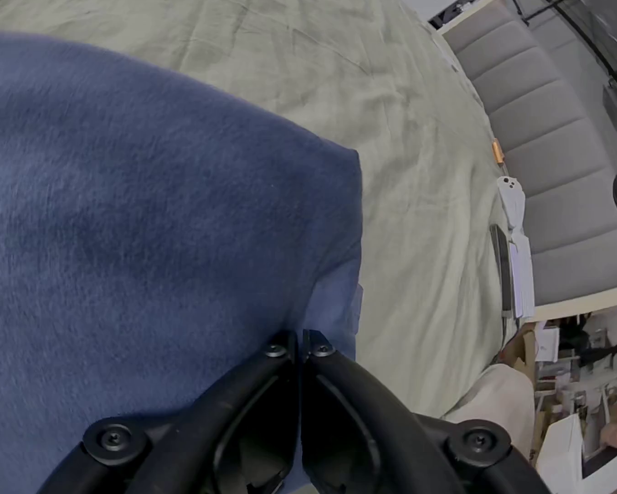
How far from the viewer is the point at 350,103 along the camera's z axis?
209 millimetres

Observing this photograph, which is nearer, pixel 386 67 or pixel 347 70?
pixel 347 70

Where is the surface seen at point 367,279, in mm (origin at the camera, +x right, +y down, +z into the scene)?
(40, 23, 174)

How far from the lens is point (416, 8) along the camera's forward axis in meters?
1.819

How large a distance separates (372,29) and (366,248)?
373mm

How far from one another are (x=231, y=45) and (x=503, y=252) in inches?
20.28

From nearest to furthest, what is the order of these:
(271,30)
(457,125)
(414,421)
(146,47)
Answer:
1. (414,421)
2. (146,47)
3. (271,30)
4. (457,125)

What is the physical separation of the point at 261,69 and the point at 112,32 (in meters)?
0.110

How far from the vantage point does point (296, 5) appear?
0.668 feet

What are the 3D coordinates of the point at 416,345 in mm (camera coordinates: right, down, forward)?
(88, 82, 194)

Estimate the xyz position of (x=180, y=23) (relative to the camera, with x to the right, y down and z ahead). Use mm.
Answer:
(-89, -155, 120)

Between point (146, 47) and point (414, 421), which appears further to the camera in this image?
point (146, 47)

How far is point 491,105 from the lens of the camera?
65.6 cm

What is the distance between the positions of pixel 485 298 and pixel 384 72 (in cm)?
33.4

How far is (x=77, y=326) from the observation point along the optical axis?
2.54 inches

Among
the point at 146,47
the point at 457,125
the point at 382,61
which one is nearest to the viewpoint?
the point at 146,47

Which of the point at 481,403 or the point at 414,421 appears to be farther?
the point at 481,403

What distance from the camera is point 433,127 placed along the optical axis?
0.322m

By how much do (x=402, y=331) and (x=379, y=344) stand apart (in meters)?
0.028

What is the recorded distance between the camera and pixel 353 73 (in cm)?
22.9

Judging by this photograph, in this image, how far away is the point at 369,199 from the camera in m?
0.193

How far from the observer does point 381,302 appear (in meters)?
0.178

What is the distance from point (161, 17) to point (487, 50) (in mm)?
1082
